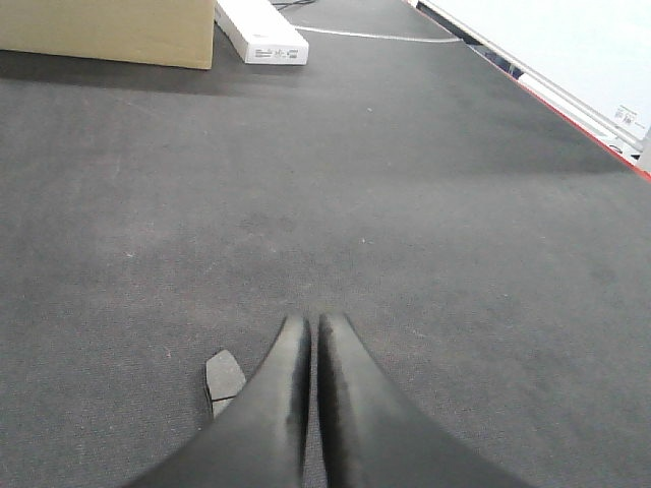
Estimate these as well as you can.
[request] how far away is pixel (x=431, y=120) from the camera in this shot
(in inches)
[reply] About 38.5 in
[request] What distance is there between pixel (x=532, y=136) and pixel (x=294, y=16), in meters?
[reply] About 0.737 m
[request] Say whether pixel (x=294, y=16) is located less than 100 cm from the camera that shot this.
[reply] No
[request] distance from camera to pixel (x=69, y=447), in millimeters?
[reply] About 375 mm
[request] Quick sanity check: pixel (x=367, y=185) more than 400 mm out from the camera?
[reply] Yes
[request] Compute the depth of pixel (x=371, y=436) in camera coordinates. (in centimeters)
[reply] About 7.4 cm
